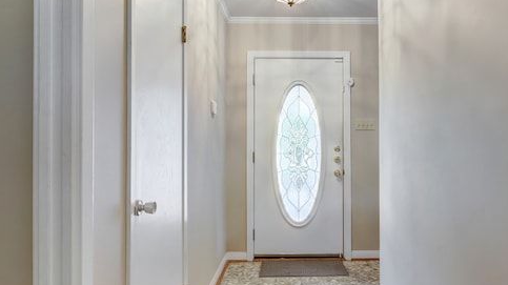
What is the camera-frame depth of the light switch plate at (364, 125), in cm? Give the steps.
Edge pixels: (353, 124), (376, 124)
Real size across the line of sight ≈ 22.3 cm
Size in the image = 376 - 353 = 23 px
Focal length ≈ 370 px
Distance from the camera = focal length × real size / size in the image = 370 × 22.3 / 23 = 358.7 cm
